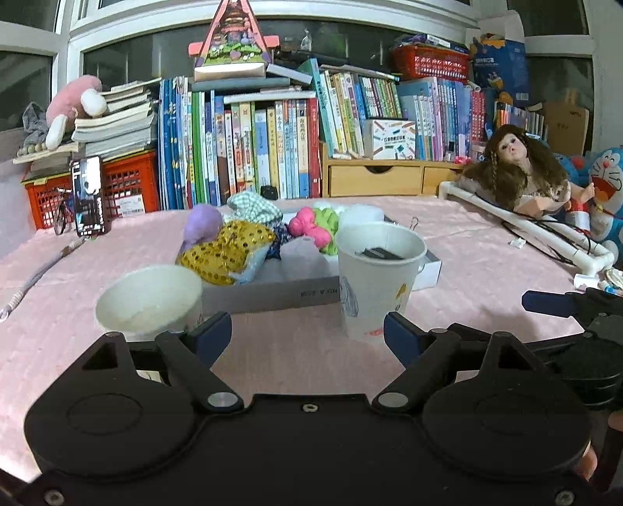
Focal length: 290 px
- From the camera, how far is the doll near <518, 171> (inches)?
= 18.0
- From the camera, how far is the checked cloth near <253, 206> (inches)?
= 16.1
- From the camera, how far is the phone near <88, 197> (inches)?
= 17.9
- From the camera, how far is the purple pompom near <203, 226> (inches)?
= 13.0
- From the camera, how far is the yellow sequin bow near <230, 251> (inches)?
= 12.7
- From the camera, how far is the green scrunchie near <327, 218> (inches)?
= 15.9
